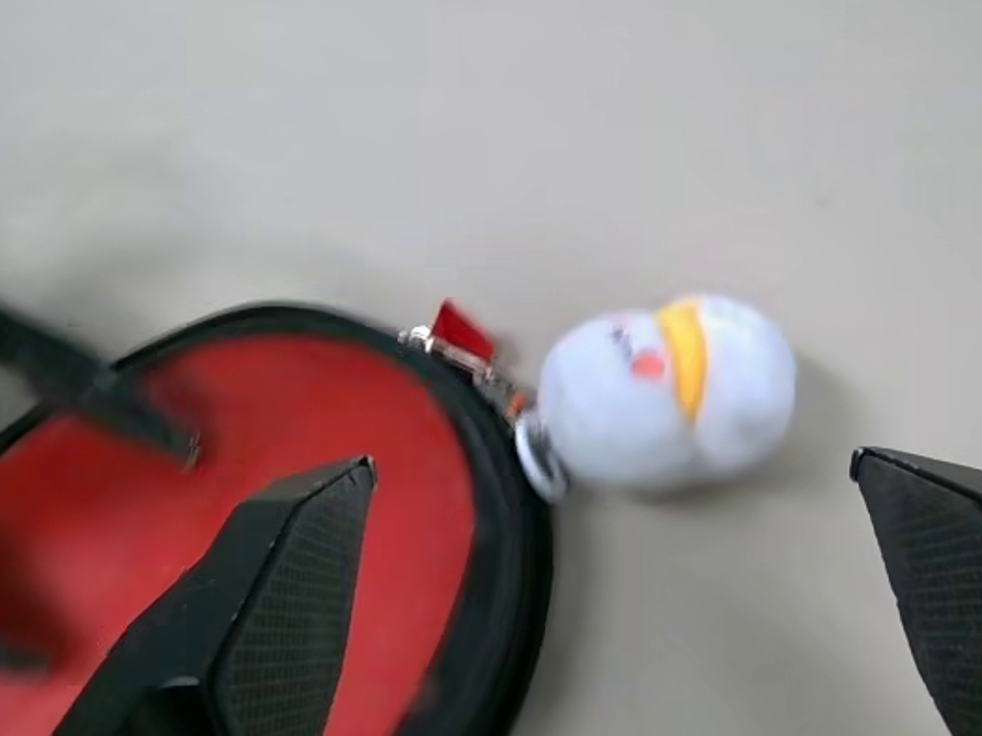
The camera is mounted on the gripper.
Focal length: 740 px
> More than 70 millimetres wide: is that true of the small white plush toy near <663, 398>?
No
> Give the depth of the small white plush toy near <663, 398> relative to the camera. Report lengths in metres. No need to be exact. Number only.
0.18
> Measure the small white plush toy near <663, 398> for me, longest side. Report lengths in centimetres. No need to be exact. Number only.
8
